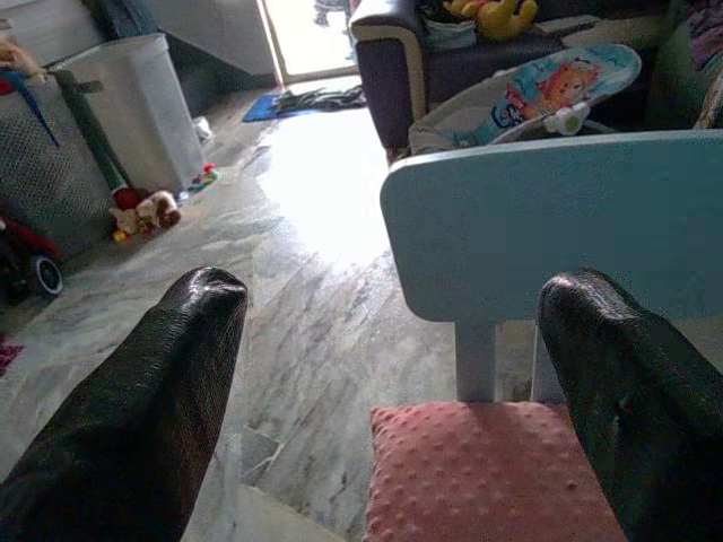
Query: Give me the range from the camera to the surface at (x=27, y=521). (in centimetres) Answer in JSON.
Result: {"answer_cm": 13.1}
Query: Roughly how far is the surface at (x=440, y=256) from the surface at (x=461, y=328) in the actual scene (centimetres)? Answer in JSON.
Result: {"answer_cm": 9.7}
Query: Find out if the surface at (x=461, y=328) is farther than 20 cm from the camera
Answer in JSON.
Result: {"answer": true}
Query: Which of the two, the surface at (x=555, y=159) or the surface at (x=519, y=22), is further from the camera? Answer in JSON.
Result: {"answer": "surface at (x=519, y=22)"}
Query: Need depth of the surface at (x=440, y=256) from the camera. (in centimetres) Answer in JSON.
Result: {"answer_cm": 46.7}
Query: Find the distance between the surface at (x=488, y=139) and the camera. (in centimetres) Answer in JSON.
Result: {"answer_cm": 144.2}
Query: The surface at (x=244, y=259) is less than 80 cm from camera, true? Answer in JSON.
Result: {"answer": false}
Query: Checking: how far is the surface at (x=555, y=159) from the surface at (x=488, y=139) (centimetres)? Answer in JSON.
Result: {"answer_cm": 109.8}
